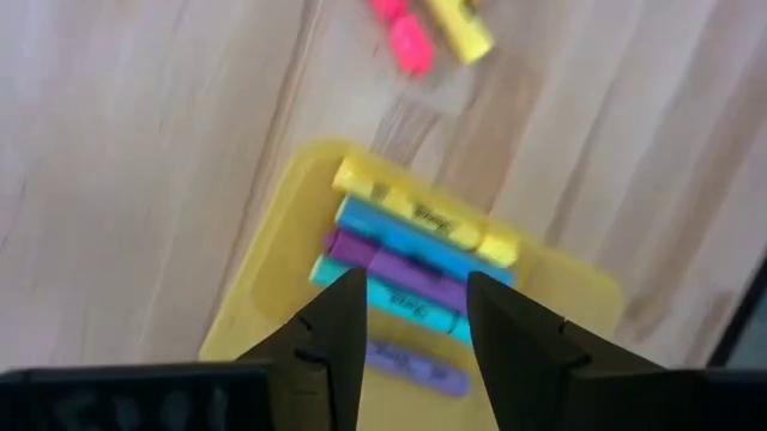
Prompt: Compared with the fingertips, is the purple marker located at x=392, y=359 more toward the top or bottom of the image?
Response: bottom

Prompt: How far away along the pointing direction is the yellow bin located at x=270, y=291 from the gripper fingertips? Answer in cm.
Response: ~10.6 cm

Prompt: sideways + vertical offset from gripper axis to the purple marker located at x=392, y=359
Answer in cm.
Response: left 0.7 cm / down 10.6 cm

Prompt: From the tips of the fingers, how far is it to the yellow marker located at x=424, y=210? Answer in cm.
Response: ~11.7 cm

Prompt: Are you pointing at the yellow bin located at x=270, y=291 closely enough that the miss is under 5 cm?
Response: no

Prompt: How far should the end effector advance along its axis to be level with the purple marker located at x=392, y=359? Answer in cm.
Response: ~9.6 cm

